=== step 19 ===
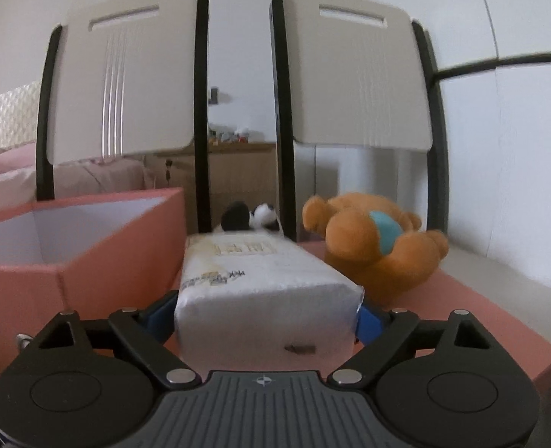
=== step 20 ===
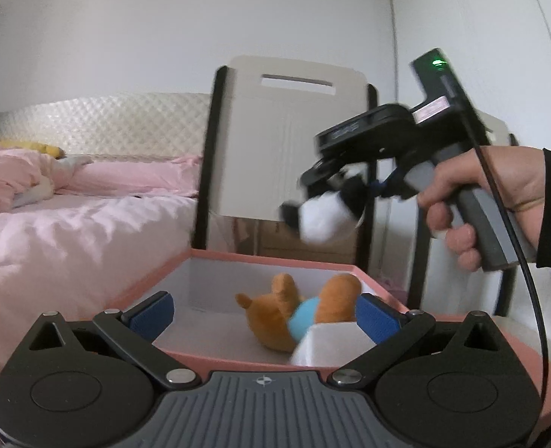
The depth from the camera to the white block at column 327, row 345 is 192 mm.
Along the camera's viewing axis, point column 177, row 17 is 1235 mm out.
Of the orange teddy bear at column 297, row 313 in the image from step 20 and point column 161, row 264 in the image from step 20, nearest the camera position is the orange teddy bear at column 297, row 313 in the image from step 20.
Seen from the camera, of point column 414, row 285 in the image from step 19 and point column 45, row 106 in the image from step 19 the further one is point column 45, row 106 in the image from step 19.
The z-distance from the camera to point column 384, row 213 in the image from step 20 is 1449 mm.
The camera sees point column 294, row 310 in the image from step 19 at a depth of 114 mm.
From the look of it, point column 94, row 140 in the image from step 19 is 396 mm from the camera.
